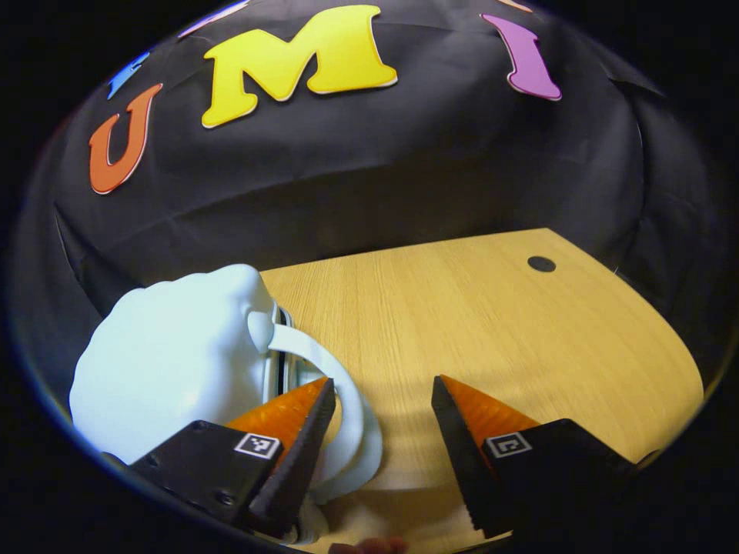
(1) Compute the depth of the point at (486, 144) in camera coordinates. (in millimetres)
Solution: roughly 324 millimetres
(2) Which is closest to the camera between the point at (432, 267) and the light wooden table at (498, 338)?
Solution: the light wooden table at (498, 338)
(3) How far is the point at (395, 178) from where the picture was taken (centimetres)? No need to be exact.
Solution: roughly 37 centimetres
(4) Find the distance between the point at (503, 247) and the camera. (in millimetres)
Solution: roughly 394 millimetres
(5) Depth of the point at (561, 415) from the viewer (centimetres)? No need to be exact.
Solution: roughly 14 centimetres
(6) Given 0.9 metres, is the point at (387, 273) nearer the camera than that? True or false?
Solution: true
